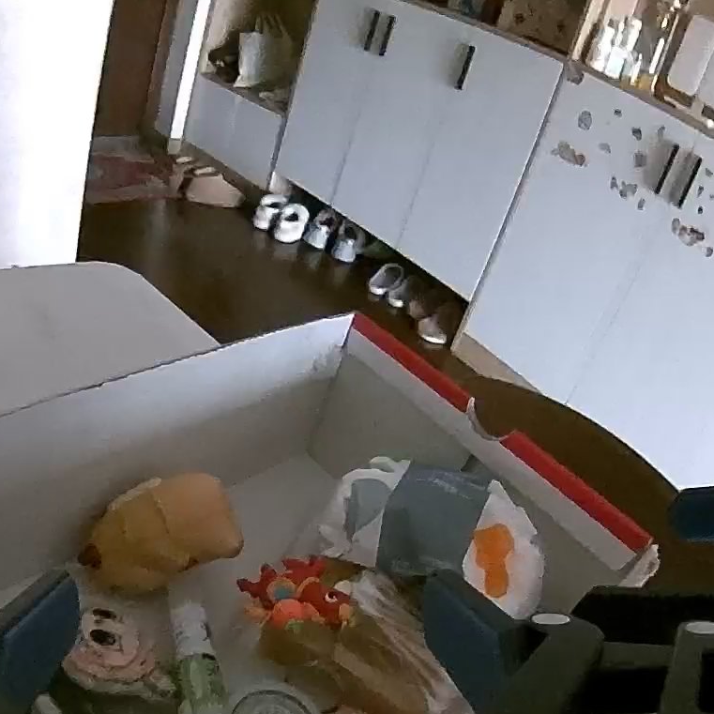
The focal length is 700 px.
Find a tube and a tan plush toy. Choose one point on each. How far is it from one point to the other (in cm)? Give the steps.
Tube: pixel (199, 672), depth: about 28.4 cm
Tan plush toy: pixel (166, 531), depth: about 31.3 cm
Offset in the image plane: about 5.9 cm
Depth offset = 31.3 - 28.4 = 2.9 cm
Distance = sqrt(offset in the image plane^2 + depth offset^2) = sqrt(5.9^2 + 2.9^2) = 6.6 cm
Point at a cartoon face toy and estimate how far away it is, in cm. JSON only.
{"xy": [110, 648], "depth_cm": 27.9}
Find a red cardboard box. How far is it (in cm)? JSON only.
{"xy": [110, 409], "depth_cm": 30.4}
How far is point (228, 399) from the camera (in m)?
0.359
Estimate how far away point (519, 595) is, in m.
0.291
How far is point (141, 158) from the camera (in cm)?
284.1
